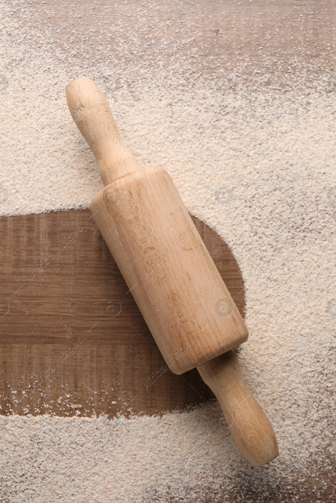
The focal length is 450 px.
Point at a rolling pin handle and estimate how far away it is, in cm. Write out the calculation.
Position in the image: (240, 409)
Edge pixels: (214, 358), (267, 462)
Span in the image = sqrt((267 - 214)^2 + (462 - 358)^2) = 117 px
Real span: about 7.1 cm
Distance from the camera = focal length * real span / span in the image = 450 * 7.1 / 117 = 27.3 cm
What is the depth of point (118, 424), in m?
0.304
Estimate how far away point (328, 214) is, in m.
0.306
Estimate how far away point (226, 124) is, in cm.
31.0
